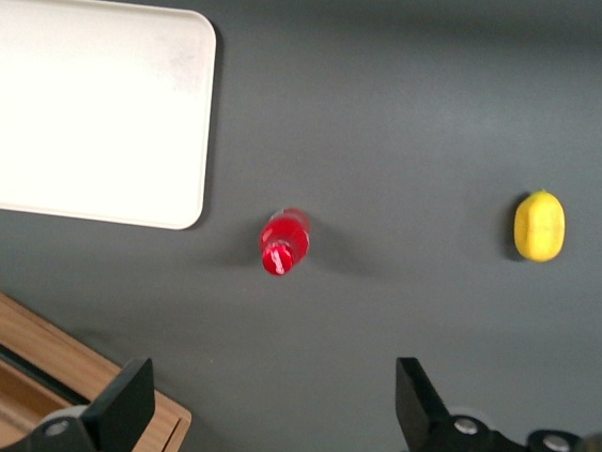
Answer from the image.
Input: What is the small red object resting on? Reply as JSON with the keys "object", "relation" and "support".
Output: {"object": "small red object", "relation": "on", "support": "grey surface"}
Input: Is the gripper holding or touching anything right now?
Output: No, the gripper isn't holding or touching anything.
Input: Distance of the spot at 421,108 from the lens? (in cm)
Output: roughly 51.7cm
Input: what is distance of the cap at 277,257 to the camera
(in cm)
Output: roughly 36.0cm
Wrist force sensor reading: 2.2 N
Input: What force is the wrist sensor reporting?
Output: 2.2 N
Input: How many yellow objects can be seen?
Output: There is one yellow object.
